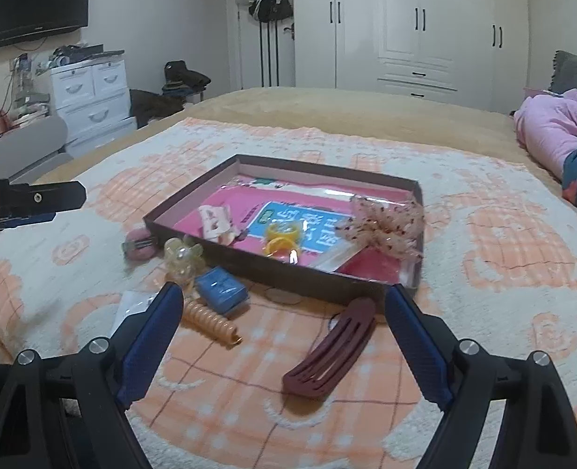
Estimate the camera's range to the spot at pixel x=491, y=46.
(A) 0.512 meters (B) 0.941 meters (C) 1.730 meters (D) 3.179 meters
C
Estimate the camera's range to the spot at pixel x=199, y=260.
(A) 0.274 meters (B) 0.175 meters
A
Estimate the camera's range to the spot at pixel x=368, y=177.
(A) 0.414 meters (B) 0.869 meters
A
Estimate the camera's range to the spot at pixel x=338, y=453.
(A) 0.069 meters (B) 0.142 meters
B
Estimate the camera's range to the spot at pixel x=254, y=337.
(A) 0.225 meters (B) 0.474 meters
A
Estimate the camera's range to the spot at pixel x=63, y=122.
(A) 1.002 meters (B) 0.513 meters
A
